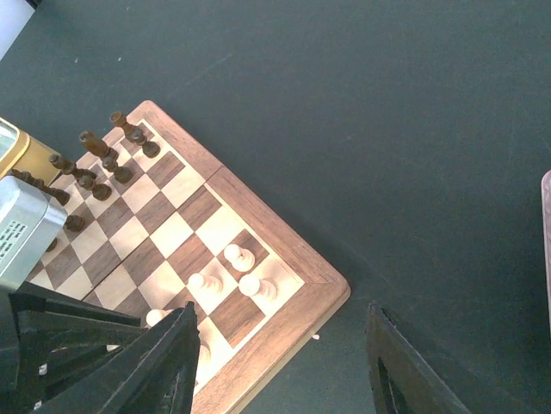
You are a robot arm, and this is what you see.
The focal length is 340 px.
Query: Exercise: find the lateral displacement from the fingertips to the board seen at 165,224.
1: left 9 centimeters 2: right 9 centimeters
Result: 1: left 9 centimeters
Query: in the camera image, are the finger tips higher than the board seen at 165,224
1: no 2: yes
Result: 1: no
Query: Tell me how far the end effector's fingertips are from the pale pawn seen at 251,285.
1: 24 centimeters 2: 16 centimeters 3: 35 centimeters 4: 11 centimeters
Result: 4: 11 centimeters
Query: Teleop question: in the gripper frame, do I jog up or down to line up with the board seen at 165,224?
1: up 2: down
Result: 2: down
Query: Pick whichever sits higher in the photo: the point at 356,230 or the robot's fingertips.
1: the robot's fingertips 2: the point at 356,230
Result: 2: the point at 356,230
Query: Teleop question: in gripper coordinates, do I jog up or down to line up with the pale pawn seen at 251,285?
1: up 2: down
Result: 2: down
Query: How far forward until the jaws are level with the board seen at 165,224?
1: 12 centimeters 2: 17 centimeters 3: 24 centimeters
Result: 2: 17 centimeters
